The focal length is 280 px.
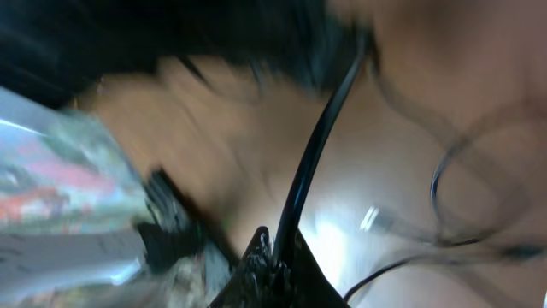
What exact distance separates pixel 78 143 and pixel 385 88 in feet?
2.968

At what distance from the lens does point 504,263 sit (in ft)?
1.026

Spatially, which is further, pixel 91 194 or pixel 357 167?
pixel 91 194

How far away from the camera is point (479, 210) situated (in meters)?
0.329

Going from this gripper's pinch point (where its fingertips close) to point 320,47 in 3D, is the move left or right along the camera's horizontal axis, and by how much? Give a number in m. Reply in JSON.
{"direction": "right", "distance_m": 0.039}

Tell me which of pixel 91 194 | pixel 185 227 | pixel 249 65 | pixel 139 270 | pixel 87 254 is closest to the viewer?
pixel 249 65

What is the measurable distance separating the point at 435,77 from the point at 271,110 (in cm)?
25.5

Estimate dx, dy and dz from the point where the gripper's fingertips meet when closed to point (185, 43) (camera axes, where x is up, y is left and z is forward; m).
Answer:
(0.096, 0.047, 0.059)

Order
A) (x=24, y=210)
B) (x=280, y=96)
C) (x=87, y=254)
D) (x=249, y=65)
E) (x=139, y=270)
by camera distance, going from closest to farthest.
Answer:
(x=249, y=65) < (x=87, y=254) < (x=139, y=270) < (x=280, y=96) < (x=24, y=210)

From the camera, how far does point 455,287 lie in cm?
33.5

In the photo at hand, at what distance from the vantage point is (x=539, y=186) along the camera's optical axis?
0.302 metres

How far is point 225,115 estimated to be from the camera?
21.80 inches

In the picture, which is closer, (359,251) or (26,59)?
(26,59)

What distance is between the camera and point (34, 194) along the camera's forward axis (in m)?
0.862

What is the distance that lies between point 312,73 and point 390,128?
214 mm

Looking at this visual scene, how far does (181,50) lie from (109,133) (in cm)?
75.1

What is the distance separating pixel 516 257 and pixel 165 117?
0.659m

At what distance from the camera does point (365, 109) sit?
0.409 m

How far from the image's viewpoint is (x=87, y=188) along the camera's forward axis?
0.974 m

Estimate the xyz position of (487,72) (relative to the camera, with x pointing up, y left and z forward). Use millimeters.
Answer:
(98, -264, 335)

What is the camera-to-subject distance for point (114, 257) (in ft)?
1.215

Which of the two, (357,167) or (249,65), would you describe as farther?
(357,167)

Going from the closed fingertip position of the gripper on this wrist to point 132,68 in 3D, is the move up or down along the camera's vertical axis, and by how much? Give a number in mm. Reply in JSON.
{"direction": "up", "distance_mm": 77}

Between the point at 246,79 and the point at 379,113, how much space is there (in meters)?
0.257

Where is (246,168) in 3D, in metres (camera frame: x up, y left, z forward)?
(-0.028, 0.045, 0.516)

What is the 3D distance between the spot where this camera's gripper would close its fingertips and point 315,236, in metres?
0.360

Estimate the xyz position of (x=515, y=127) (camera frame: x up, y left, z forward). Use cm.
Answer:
(2.9, -28.2, 31.7)
